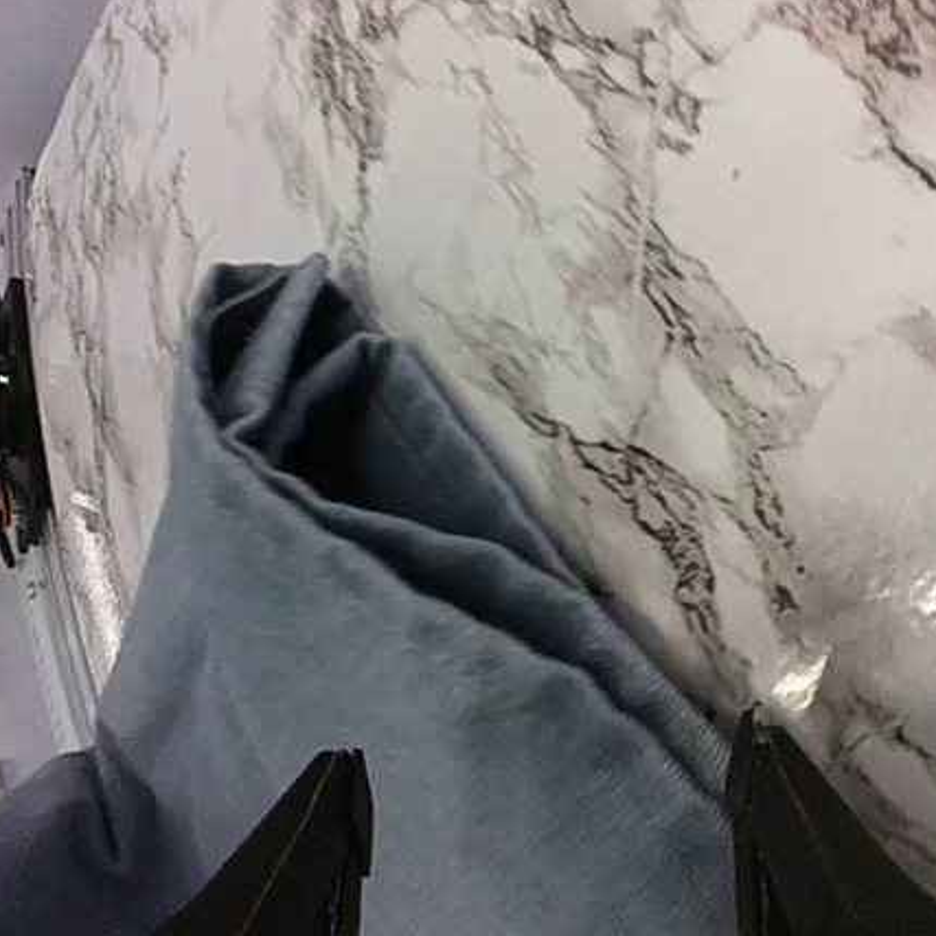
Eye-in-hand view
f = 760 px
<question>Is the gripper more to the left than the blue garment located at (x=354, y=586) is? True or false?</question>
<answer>False.</answer>
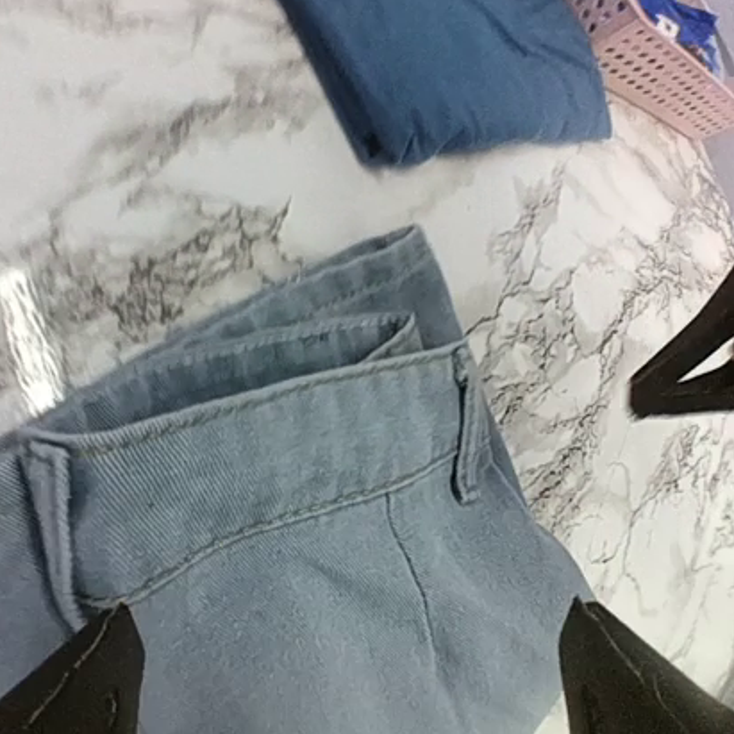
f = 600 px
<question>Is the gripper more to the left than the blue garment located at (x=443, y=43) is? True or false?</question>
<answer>True.</answer>
